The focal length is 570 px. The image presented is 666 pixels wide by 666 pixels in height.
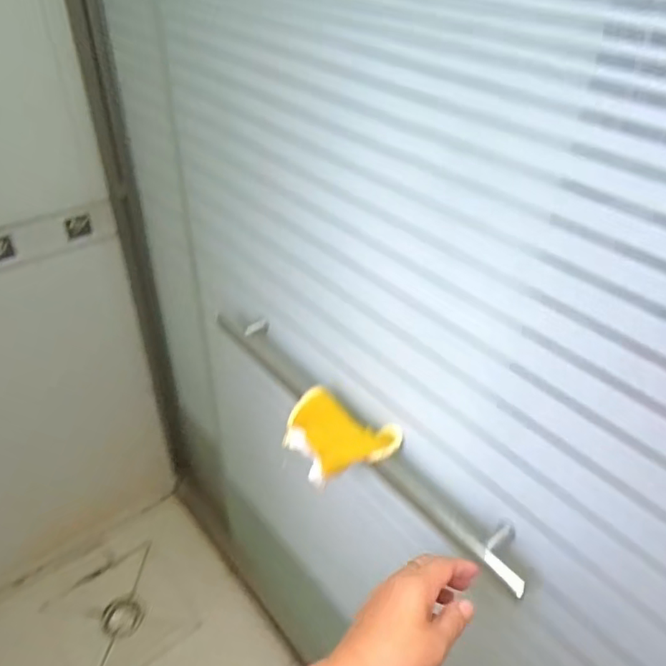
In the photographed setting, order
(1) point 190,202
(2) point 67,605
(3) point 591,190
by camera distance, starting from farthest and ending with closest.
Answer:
(2) point 67,605, (1) point 190,202, (3) point 591,190

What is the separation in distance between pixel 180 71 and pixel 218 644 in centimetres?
125.2

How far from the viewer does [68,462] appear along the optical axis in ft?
5.340

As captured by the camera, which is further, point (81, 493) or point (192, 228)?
point (81, 493)

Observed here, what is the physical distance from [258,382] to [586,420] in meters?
0.745

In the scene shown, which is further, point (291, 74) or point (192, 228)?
point (192, 228)

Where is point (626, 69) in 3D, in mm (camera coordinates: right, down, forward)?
(179, -160, 348)

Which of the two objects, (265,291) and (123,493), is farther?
(123,493)

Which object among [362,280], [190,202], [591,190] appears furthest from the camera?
[190,202]

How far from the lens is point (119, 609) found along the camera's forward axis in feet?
4.690

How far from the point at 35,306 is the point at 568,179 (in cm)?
126.8

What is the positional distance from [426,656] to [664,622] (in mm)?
222

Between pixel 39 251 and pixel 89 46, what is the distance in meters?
0.373

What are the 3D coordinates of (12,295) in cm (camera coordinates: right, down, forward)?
(-70.7, -8.3, 126.5)

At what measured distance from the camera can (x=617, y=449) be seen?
1.494ft

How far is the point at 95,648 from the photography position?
1372 millimetres

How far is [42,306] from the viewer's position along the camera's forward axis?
136.1 cm

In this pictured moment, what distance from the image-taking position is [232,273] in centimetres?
83.8

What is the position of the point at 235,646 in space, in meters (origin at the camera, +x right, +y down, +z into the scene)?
(-0.231, 0.739, 1.352)

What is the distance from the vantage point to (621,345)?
0.419 m

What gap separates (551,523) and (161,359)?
102.6 cm

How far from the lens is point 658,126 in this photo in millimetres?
347

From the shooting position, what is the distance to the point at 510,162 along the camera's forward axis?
45.0 cm
